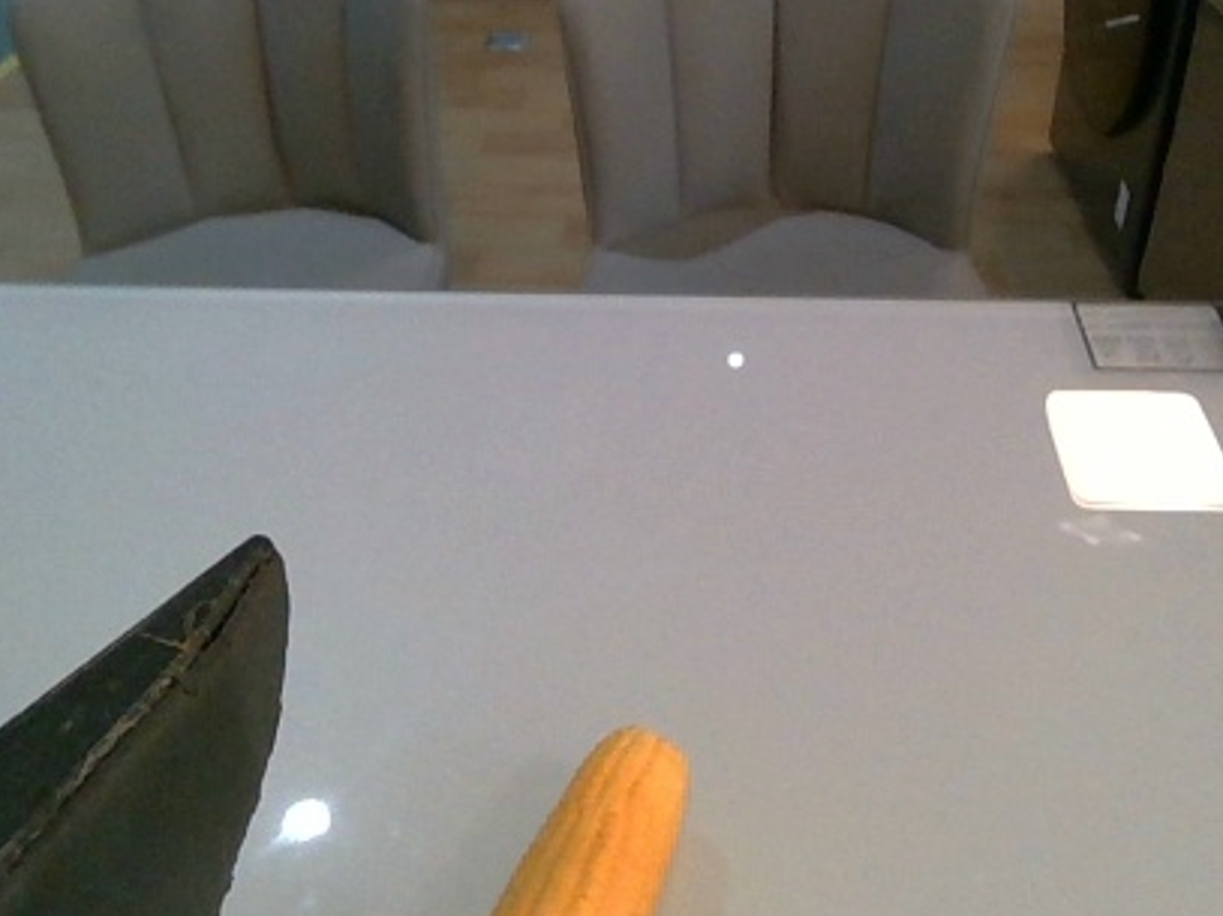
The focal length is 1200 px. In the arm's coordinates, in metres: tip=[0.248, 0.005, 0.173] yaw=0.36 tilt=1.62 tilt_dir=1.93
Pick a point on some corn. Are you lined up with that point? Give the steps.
Corn: at (572, 884)
Going straight down, the gripper lands: below the picture
Error right in the picture ≈ -0.051 m
Error up in the picture ≈ 0.183 m
Picture right, in the arm's axes = (cos(yaw), sin(yaw)) = (cos(0.36), sin(0.36)) = (0.936, 0.352)
Picture up, in the arm's axes = (-sin(yaw), cos(yaw)) = (-0.352, 0.936)
Move = error right × picture right + error up × picture up = -0.051 × (0.936, 0.352) + 0.183 × (-0.352, 0.936) = (-0.112, 0.153) m
New position = tip + move = (0.248, 0.005) + (-0.112, 0.153) = (0.136, 0.158) m
Length of the move = √((-0.112)² + 0.153²) = 0.190 m
Lined up (within 0.02 m)? 0.190 ≥ 0.02, so no
